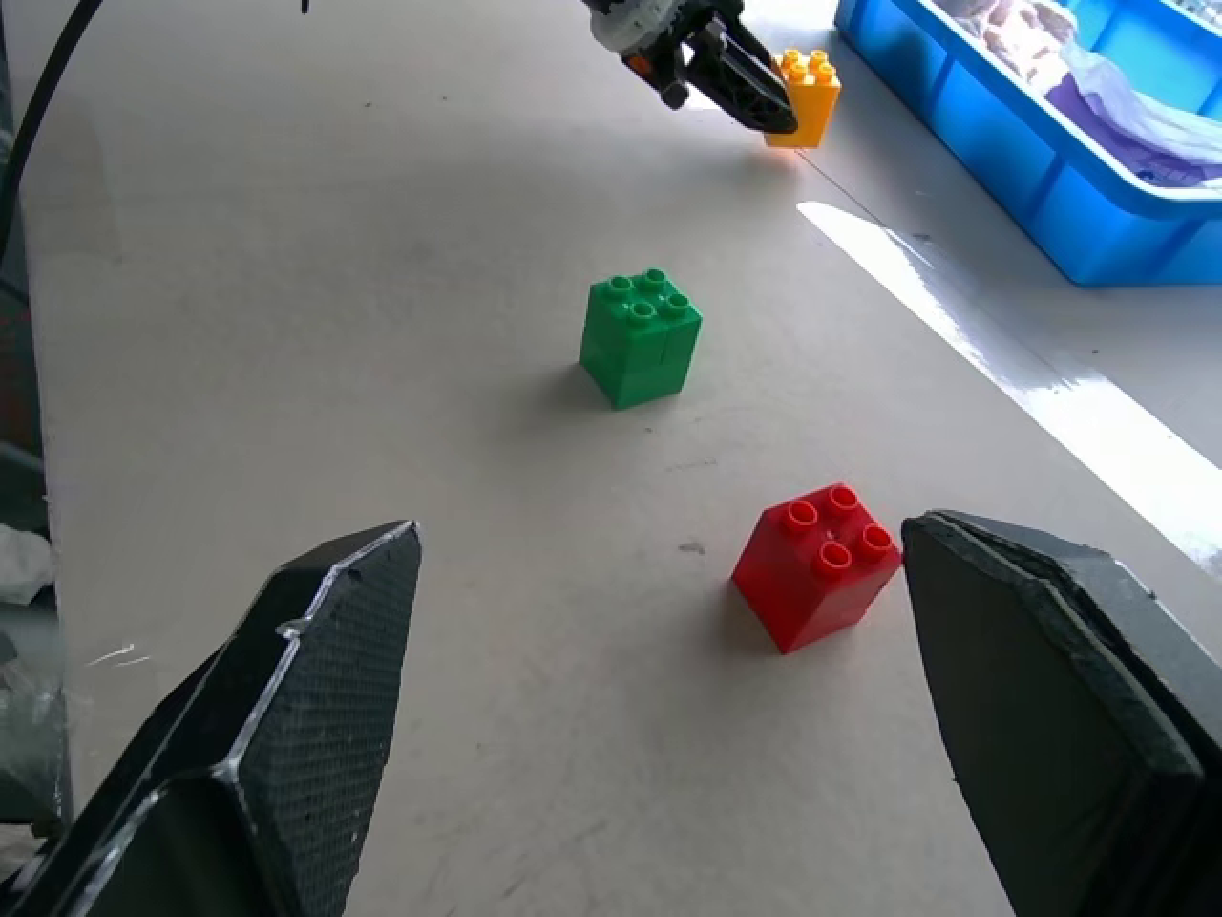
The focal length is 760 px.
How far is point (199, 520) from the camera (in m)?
0.222
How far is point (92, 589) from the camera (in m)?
0.205
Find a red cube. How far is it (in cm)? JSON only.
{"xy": [816, 562], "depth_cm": 20.2}
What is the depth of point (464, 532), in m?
0.234
